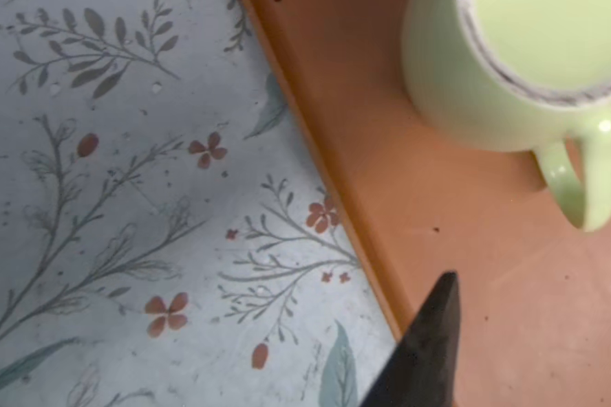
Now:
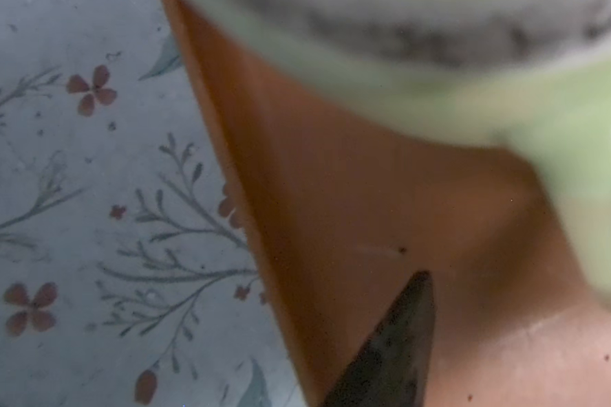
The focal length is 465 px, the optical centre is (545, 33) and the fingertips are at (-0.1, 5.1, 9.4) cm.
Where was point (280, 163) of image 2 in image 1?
[353, 183]
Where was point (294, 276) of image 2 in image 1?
[373, 252]
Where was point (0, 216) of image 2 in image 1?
[139, 249]
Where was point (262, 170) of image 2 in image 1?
[344, 187]
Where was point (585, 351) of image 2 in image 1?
[554, 275]
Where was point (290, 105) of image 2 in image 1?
[360, 143]
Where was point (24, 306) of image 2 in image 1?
[162, 313]
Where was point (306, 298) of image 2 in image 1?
[380, 265]
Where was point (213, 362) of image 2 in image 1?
[309, 329]
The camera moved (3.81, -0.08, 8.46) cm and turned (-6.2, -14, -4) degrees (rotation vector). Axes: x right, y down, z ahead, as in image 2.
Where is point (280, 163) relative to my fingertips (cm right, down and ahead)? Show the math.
Same point in image 1: (353, 183)
Lens distortion: small
Without the rotation = (353, 183) rotated by (6.2, 14, 4) degrees = (472, 112)
Shift in x = 472 - 280 = 192 px
Pixels from centre = 472 - 545 = -73 px
Depth = (focal length · move right - pixels from centre · move ahead) / shift = (465 · 3.81 - (-73) · 8.46) / 192 = (1771.65 - (-617.58)) / 192 = 2389.23 / 192 = 12.4 cm
Right of the camera ≈ -7.1 cm
Down from the camera ≈ 3.3 cm
Offset = (right, down, depth) - fingertips = (-7.1, 3.3, 12.4) - (-0.1, 5.1, 9.4) = (-7.0, -1.8, 3.0) cm
Would closing now pinch that exact spot? no
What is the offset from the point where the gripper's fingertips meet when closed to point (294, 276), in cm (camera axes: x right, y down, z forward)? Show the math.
Same point in image 1: (373, 252)
Lens distortion: small
Without the rotation = (373, 252) rotated by (6.2, 14, 4) degrees = (486, 175)
Shift in x = 486 - 294 = 192 px
Pixels from centre = 486 - 545 = -59 px
Depth = (focal length · move right - pixels from centre · move ahead) / shift = (465 · 3.81 - (-59) · 8.46) / 192 = (1771.65 - (-499.14)) / 192 = 2270.79 / 192 = 11.8 cm
Right of the camera ≈ -6.4 cm
Down from the camera ≈ 5.8 cm
Offset = (right, down, depth) - fingertips = (-6.4, 5.8, 11.8) - (-0.1, 5.1, 9.4) = (-6.3, 0.7, 2.4) cm
Would closing now pinch that exact spot? no
